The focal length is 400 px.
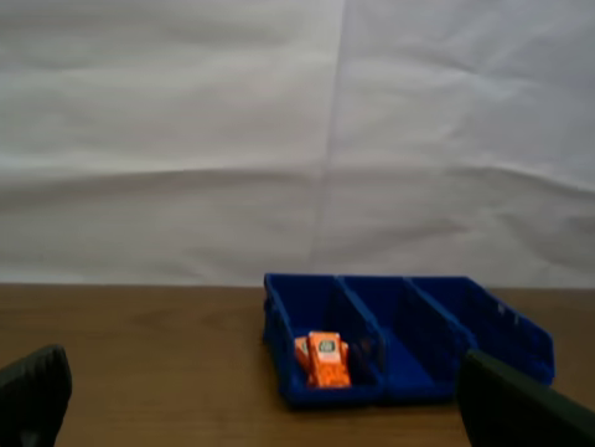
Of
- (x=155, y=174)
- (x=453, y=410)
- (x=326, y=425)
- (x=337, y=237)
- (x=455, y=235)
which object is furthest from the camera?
(x=455, y=235)

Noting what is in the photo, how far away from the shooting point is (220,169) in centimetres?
58.6

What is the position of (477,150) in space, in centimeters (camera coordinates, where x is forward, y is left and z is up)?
(68.9, -29.3, 11.9)

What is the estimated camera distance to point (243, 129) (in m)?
0.578

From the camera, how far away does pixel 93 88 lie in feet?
1.714

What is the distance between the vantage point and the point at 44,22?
490 millimetres

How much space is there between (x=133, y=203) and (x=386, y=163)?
394 mm

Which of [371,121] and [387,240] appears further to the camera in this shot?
[387,240]

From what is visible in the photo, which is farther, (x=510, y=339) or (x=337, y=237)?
(x=337, y=237)

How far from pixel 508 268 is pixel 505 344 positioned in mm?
304

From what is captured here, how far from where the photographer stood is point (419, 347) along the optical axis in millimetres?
516

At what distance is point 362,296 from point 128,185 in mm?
368

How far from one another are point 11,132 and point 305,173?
42.1 cm

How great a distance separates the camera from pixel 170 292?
603 mm

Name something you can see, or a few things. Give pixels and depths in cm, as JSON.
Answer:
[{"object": "creased white backdrop", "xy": [238, 124], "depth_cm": 57.4}]

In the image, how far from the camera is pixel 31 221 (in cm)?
54.7

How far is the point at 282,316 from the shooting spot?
0.425 metres

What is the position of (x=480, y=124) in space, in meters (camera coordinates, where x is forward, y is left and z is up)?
(0.678, -0.292, 0.159)
